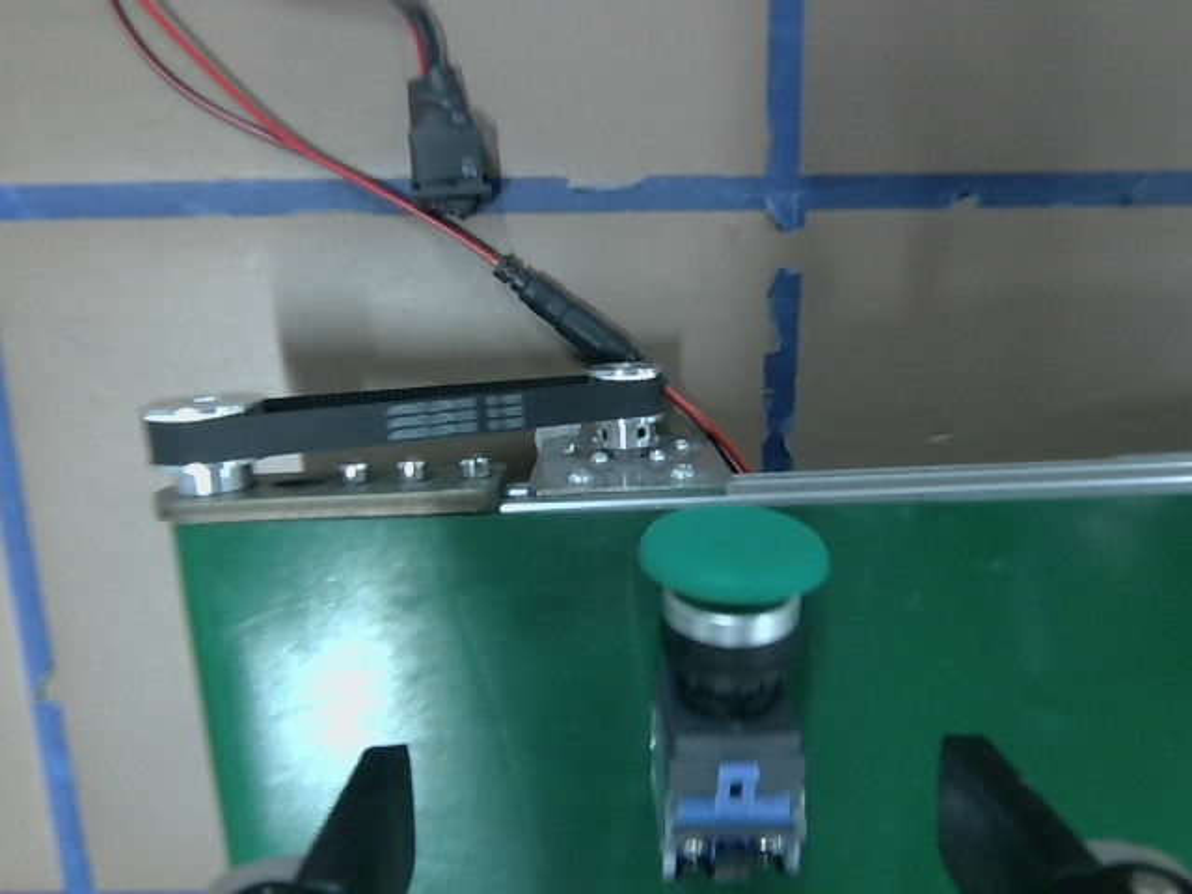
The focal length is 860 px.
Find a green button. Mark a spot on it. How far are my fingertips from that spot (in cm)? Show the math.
Where the fingertips would meet: pixel (668, 760), depth ~ 16.0 cm
Green button: pixel (734, 557), depth ~ 19.1 cm
Forward = object depth - fingertip depth = 19.1 - 16.0 = 3.1 cm
Right of the fingertips ~ 1.7 cm
Down from the fingertips ~ -3.4 cm
Total distance = sqrt(forward**2 + right**2 + down**2) = sqrt(3.1**2 + 1.7**2 + (-3.4)**2) = 4.9 cm
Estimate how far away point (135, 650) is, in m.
0.284
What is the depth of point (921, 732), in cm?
21.5
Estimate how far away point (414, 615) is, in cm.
20.5
